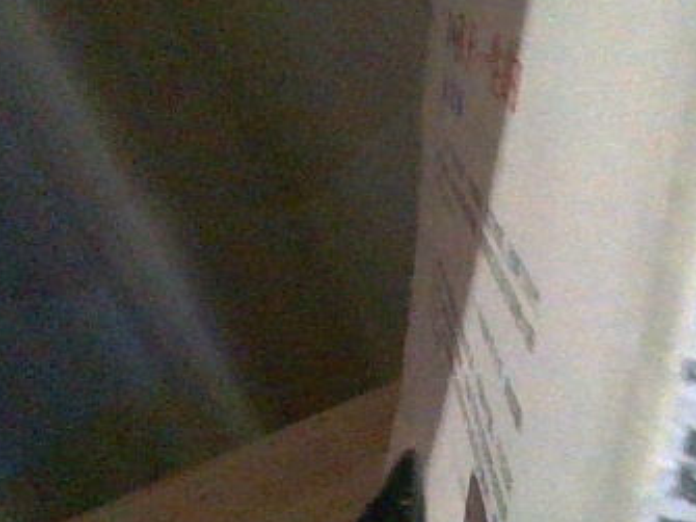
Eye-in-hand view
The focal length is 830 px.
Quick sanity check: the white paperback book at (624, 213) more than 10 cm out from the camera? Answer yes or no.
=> no
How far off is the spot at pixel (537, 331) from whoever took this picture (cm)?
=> 8
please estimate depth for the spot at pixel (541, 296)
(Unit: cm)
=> 7
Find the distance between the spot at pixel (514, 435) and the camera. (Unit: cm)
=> 8
